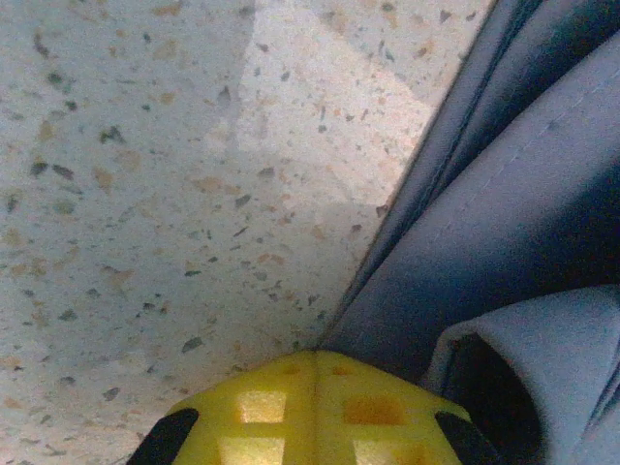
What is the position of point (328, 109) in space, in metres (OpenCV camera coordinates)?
(0.003, -0.022, 0.069)

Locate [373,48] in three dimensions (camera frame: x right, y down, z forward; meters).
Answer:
(0.011, -0.033, 0.067)

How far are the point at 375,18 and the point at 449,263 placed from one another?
2.15 inches

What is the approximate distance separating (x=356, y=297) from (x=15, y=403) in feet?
0.229

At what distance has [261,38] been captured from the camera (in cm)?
6.0

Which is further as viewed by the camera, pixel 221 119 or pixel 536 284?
pixel 536 284

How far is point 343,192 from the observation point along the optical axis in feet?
0.252

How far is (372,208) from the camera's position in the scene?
3.18 inches

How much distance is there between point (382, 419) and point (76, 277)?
6.1 cm

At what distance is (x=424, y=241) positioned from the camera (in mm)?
85

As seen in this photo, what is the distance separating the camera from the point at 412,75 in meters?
0.072

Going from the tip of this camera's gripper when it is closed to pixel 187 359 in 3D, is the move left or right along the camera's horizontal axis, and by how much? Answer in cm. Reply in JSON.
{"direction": "left", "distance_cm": 2.7}

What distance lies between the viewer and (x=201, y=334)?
0.258 feet

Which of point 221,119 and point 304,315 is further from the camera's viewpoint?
point 304,315

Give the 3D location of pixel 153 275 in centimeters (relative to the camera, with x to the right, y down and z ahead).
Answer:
(-2.9, 0.8, 7.0)

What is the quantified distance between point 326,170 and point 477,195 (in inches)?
1.42

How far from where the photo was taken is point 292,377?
0.246 ft

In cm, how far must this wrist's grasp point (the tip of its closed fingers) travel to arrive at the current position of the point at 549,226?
6.9

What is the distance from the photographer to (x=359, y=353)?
3.63 inches

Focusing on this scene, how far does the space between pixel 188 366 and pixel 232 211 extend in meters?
0.036

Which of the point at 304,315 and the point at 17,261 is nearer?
the point at 17,261

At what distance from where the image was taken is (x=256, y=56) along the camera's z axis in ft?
0.200

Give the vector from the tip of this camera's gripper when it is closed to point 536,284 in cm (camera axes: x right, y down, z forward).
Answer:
(5.9, -2.0, 0.7)

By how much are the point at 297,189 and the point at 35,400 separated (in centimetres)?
6.4
